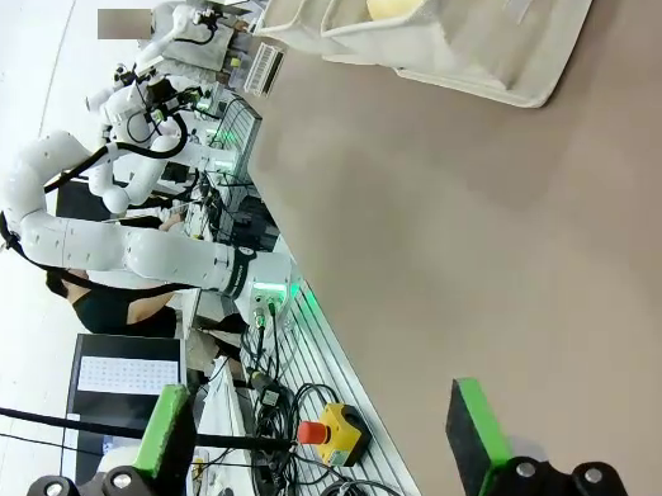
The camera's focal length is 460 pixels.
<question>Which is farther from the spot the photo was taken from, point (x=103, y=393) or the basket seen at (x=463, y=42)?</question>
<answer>point (x=103, y=393)</answer>
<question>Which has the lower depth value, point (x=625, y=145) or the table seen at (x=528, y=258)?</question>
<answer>point (x=625, y=145)</answer>
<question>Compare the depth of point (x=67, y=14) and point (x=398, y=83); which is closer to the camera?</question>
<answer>point (x=398, y=83)</answer>
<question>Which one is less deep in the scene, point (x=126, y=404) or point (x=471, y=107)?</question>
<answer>point (x=471, y=107)</answer>
